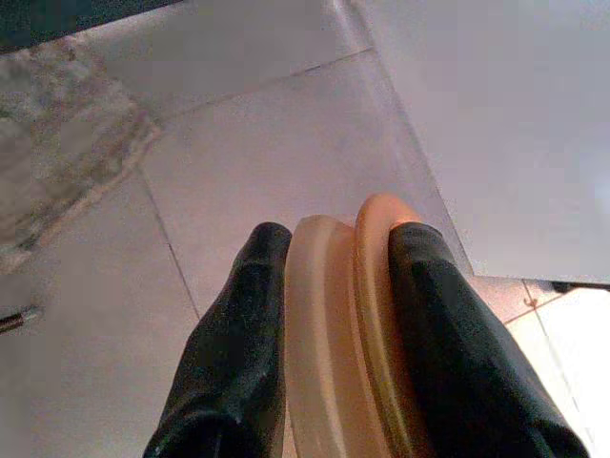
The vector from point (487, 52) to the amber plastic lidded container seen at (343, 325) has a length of 53 centimeters.
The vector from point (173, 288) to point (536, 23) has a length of 63 centimeters.
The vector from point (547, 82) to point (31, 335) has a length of 82 centimeters.
